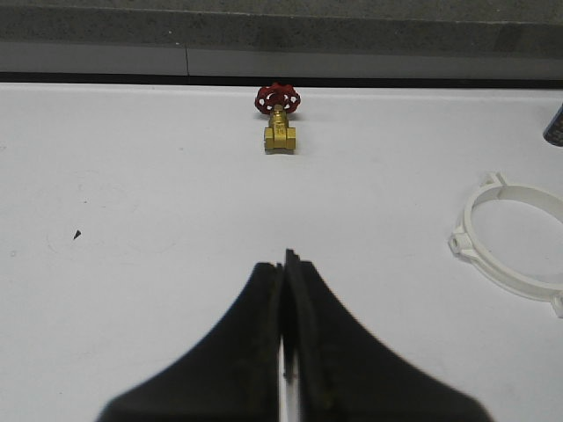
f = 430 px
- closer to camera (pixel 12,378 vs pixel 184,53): Pixel 12,378.
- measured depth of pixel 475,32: 50.6cm.
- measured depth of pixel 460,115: 53.7cm.
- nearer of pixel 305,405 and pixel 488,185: Pixel 305,405.
